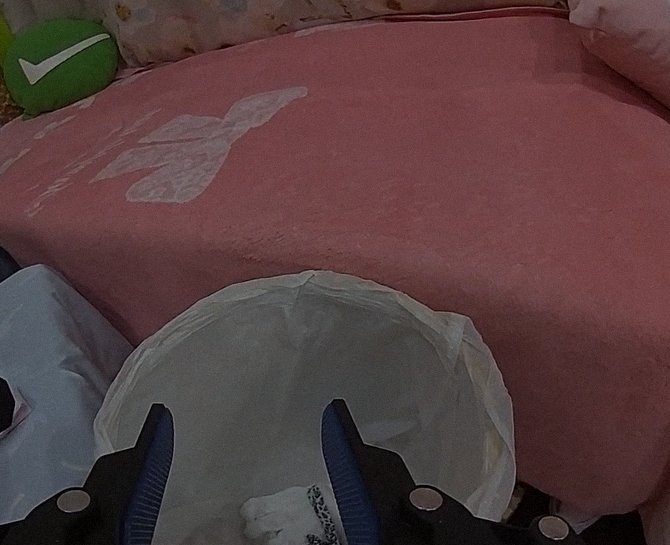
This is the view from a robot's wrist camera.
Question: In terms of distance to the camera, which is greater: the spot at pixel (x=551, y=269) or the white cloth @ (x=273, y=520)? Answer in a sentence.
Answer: Of the spot at pixel (x=551, y=269) and the white cloth @ (x=273, y=520), the one sitting further away is the white cloth @ (x=273, y=520).

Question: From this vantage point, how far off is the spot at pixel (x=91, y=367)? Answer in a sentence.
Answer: Relative to the camera, the spot at pixel (x=91, y=367) sits at a depth of 35.3 centimeters.

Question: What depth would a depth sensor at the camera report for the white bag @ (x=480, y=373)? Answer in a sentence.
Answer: Seen from the camera, the white bag @ (x=480, y=373) lies at a depth of 23.6 centimeters.

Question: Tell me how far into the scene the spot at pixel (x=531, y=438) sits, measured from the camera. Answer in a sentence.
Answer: The spot at pixel (x=531, y=438) appears at a camera distance of 30.9 centimeters.

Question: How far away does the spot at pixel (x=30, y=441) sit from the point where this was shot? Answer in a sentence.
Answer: The spot at pixel (x=30, y=441) appears at a camera distance of 26.5 centimeters.

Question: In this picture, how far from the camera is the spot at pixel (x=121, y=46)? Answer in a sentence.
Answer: The camera is separated from the spot at pixel (x=121, y=46) by 104.5 centimeters.

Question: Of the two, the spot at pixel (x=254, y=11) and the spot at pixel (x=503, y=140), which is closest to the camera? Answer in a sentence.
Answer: Between the spot at pixel (x=254, y=11) and the spot at pixel (x=503, y=140), the one more in the foreground is the spot at pixel (x=503, y=140).

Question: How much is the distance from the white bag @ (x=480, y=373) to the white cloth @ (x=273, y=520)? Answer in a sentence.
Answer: The vector from the white bag @ (x=480, y=373) to the white cloth @ (x=273, y=520) has a length of 29.1 centimeters.

